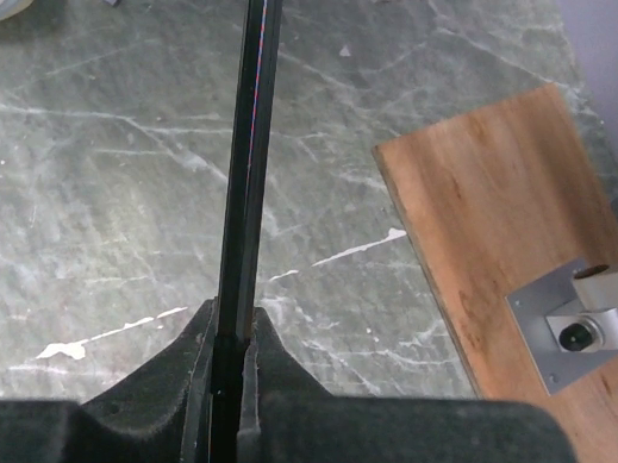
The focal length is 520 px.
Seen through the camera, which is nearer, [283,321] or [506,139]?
[283,321]

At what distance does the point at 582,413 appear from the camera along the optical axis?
19.67 inches

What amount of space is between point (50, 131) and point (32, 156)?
0.081 ft

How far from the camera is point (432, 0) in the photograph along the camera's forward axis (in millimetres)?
546

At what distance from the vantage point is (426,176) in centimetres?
48.8

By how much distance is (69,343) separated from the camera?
366 millimetres

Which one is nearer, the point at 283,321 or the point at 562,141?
the point at 283,321

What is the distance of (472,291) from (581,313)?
89 millimetres

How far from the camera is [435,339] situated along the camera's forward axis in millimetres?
474

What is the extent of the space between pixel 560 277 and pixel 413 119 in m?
0.205

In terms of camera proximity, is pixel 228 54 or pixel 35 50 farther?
pixel 228 54

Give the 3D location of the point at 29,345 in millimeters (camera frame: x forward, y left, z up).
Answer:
(356, 205, -84)

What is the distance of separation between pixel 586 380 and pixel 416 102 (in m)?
0.307

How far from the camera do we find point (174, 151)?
422 millimetres

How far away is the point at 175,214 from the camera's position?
0.412m

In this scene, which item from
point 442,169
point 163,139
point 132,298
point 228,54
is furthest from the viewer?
point 442,169

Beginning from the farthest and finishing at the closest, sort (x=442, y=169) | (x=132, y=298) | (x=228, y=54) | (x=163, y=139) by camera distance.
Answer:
(x=442, y=169), (x=228, y=54), (x=163, y=139), (x=132, y=298)

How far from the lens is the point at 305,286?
1.443ft

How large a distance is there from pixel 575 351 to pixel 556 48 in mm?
322

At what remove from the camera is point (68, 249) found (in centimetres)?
37.8

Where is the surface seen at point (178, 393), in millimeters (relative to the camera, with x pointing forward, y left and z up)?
(80, 21, -26)

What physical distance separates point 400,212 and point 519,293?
135 millimetres

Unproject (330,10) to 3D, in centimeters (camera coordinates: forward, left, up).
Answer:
(50.1, -1.9, 21.0)
